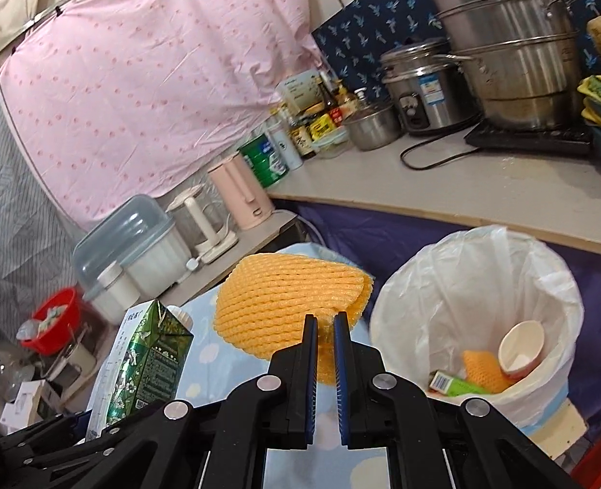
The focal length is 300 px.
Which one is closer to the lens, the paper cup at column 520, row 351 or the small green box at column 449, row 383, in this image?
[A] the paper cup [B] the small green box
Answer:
[A] the paper cup
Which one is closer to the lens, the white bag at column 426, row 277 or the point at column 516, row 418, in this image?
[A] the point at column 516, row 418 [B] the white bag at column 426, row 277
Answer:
[A] the point at column 516, row 418
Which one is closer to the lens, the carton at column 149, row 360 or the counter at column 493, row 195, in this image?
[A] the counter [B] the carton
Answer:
[B] the carton
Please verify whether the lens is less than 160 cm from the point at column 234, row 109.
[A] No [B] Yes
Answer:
[B] Yes
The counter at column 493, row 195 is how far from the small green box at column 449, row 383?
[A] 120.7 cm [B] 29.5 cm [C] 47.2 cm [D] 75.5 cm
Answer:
[B] 29.5 cm
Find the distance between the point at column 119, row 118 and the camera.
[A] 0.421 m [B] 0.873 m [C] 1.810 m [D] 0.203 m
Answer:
[B] 0.873 m
